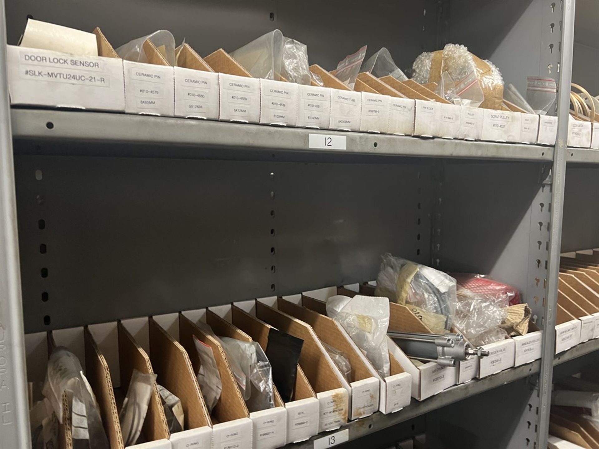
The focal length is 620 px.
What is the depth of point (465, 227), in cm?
156.2
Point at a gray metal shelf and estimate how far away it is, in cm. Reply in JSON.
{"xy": [242, 137], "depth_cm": 95.3}
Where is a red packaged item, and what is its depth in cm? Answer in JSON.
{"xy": [488, 288], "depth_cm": 141.4}
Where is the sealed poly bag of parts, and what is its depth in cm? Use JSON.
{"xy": [462, 74], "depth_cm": 129.1}
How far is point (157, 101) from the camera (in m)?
0.893
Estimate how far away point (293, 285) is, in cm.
141.5
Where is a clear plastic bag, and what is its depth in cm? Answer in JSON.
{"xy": [365, 325], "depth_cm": 118.8}
